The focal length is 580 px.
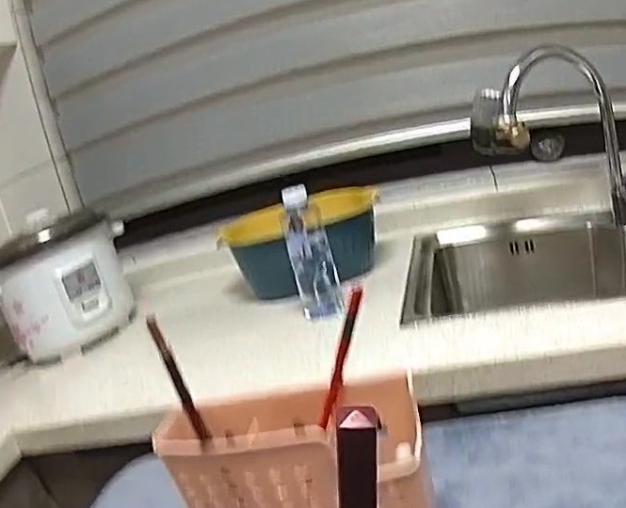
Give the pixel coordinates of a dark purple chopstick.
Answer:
(359, 485)

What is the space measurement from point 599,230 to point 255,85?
2.341 feet

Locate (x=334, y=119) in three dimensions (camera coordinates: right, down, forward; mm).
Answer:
(39, -272, 1149)

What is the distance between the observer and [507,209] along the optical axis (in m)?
1.076

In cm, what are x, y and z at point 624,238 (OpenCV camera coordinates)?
(54.2, -5.2, 93.1)

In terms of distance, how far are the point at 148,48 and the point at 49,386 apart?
724 millimetres

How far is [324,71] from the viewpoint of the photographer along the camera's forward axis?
1125 mm

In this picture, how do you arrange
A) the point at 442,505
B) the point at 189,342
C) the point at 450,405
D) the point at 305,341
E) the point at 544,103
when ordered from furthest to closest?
the point at 544,103
the point at 189,342
the point at 305,341
the point at 450,405
the point at 442,505

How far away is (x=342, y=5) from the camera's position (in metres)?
1.080

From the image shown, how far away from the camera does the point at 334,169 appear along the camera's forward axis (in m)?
1.219

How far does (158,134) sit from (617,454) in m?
1.084

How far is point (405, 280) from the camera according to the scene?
0.865 m

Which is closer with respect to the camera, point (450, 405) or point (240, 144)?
point (450, 405)

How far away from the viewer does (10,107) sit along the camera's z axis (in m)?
1.231

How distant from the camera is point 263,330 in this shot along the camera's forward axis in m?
0.822

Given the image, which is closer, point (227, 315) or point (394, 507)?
point (394, 507)

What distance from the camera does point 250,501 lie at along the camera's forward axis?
378mm

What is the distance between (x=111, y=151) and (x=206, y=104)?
25.0 cm
